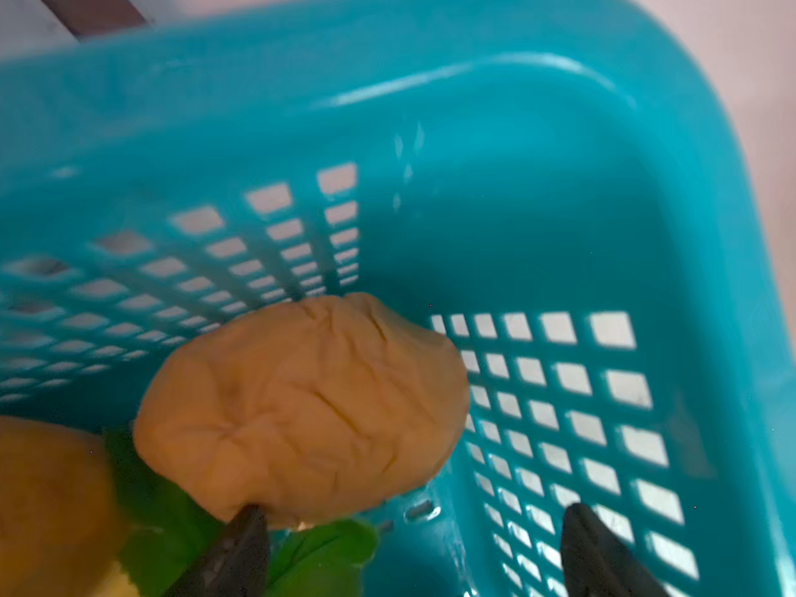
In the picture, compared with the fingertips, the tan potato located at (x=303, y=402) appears higher.
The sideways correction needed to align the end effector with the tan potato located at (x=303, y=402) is 2.3 centimetres left.
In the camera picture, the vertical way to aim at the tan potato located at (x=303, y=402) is up.
